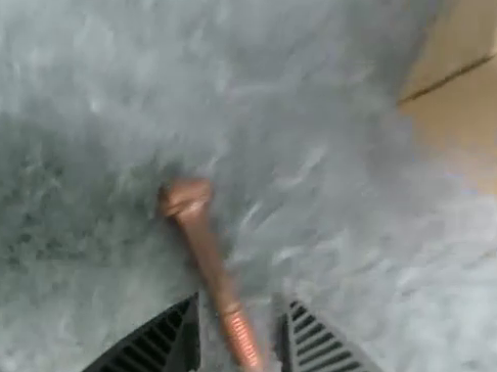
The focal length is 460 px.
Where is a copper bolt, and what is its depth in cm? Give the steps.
Pixel: (208, 267)
Endpoints: (179, 178), (235, 360)
Span in the image = sqrt((235 - 179)**2 + (360 - 178)**2) = 190 px
Real span ~ 6.4 cm
Distance = focal length * real span / span in the image = 460 * 6.4 / 190 = 15.5 cm
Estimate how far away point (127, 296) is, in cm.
14.5
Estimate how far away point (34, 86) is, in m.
0.143
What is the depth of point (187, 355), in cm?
12.5
